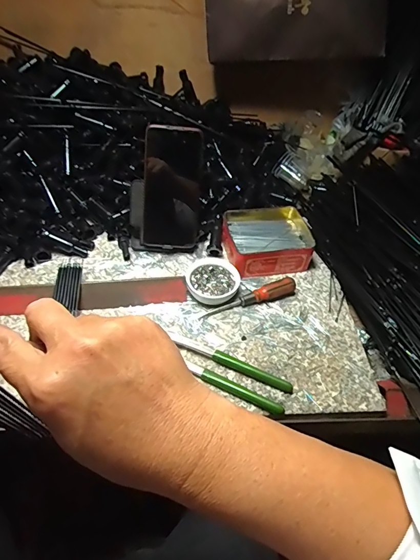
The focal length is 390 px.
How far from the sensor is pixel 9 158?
630mm

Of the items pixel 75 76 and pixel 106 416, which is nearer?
pixel 106 416

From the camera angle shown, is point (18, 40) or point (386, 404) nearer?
point (386, 404)

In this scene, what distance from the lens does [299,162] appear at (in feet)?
2.51

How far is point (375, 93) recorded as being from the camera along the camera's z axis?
2.261 feet

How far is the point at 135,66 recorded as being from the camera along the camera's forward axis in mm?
740

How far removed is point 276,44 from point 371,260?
0.37 meters

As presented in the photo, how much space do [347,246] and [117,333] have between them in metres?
0.49

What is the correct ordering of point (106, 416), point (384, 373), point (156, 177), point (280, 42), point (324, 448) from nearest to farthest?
point (106, 416) → point (324, 448) → point (384, 373) → point (280, 42) → point (156, 177)

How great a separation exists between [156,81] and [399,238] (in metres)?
0.52

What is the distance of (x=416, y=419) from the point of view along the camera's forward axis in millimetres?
453

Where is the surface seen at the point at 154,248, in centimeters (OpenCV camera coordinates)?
(-8.5, -4.9, 60.1)

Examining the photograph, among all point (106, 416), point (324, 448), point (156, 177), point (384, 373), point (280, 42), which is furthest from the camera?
point (156, 177)

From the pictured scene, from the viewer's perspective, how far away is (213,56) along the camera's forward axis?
2.090 ft

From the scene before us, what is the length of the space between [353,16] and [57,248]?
0.58 meters

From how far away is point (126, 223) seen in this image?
23.94 inches

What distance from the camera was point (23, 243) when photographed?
1.856 feet

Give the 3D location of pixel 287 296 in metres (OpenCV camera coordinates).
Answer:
(0.111, 0.024, 0.556)

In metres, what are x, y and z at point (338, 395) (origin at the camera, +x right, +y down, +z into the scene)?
(0.151, 0.136, 0.456)

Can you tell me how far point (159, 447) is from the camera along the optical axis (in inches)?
7.18

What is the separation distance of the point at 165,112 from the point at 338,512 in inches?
25.81

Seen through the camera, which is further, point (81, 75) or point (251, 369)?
point (81, 75)

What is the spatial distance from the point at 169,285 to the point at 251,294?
114 millimetres
